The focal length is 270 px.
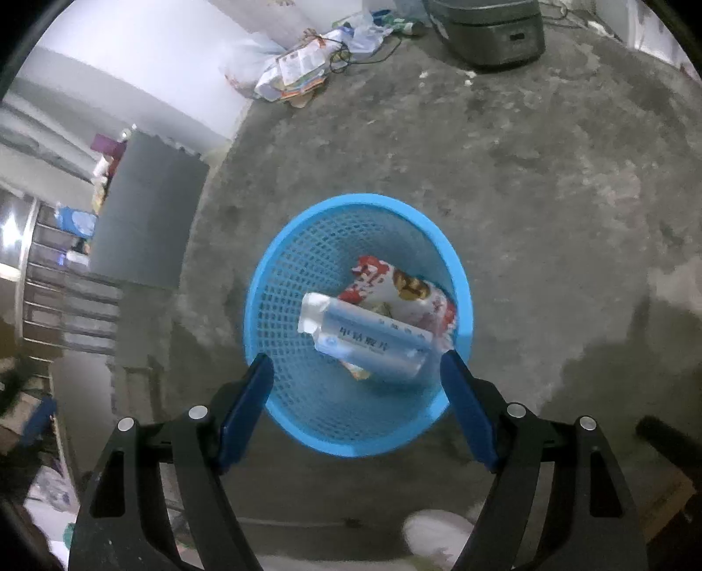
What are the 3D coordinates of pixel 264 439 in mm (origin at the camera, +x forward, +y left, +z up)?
(551, 239, -376)

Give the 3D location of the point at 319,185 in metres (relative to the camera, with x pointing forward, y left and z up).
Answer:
(0.612, 0.104, 0.238)

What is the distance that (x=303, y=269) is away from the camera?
34.3 centimetres

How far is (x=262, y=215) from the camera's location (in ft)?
2.29

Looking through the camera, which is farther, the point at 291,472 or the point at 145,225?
the point at 145,225

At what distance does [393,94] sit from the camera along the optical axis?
56.5 cm

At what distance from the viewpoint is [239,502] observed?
55.7 cm

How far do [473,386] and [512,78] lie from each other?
68.3 centimetres

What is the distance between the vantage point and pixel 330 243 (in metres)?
0.34

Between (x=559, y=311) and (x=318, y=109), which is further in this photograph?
(x=318, y=109)

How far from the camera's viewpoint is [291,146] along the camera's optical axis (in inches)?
27.82

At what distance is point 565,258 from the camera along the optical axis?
0.34m

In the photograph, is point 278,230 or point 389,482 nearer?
point 389,482

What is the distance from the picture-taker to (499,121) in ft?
1.39

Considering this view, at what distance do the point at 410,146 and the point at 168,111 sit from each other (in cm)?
94.1

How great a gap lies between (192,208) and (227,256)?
399 millimetres

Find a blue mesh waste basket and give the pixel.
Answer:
[281,272]

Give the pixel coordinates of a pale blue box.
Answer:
(373, 338)

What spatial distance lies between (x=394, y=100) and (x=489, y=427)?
70.3 cm
